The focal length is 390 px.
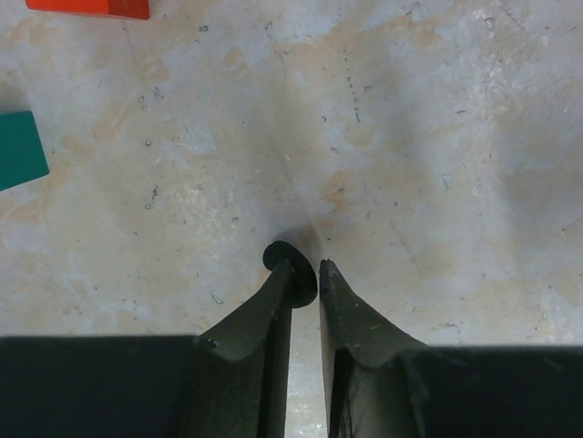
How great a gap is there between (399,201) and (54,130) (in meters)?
0.135

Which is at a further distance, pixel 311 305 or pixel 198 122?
pixel 311 305

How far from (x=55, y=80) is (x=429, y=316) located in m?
0.173

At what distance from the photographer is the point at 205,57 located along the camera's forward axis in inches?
5.38

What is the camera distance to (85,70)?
0.473 ft

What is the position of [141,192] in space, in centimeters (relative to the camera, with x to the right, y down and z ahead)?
(-6.0, -1.1, 16.0)

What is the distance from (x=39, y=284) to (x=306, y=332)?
125mm

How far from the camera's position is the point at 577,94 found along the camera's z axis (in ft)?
0.409

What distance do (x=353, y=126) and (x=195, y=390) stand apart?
12.0 centimetres

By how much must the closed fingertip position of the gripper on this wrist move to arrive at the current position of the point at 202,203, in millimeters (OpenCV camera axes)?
(-41, -25, 9)

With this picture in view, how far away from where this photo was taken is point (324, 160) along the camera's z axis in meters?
0.145

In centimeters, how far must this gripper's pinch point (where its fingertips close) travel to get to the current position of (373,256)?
2.9

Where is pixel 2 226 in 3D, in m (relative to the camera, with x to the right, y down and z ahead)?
(-0.126, 0.003, 0.175)

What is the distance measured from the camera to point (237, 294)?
172mm

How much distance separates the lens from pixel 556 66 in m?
0.123

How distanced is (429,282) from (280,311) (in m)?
0.085

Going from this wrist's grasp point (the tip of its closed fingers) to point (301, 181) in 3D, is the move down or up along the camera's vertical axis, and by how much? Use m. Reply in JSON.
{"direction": "up", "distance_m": 0.034}

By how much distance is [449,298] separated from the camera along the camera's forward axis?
0.160 meters

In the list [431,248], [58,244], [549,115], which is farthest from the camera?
[58,244]

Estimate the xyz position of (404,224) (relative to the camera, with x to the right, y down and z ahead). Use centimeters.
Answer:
(4.3, 0.2, 15.0)

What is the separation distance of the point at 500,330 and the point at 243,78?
0.474 ft

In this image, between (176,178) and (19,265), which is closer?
(176,178)

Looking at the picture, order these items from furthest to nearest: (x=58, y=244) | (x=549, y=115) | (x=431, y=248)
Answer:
1. (x=58, y=244)
2. (x=431, y=248)
3. (x=549, y=115)

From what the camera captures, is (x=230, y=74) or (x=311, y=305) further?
(x=311, y=305)

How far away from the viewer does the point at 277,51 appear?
0.435ft

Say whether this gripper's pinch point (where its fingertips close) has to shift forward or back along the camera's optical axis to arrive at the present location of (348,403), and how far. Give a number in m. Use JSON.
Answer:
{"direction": "back", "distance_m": 0.084}

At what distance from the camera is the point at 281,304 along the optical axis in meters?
0.103
